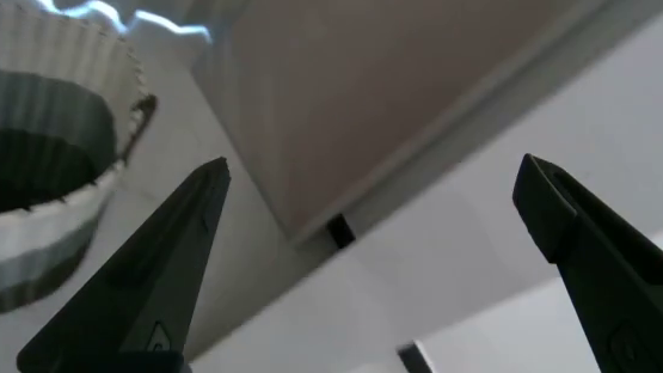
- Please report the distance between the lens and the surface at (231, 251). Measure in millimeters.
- 1219 millimeters
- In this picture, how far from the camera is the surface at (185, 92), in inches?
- 56.3 inches
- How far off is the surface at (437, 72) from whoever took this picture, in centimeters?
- 98.6 centimeters
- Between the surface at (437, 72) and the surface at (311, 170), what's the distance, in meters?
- 0.497 meters
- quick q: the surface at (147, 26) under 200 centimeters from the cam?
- yes
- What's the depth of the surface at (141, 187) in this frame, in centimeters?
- 115.8 centimeters
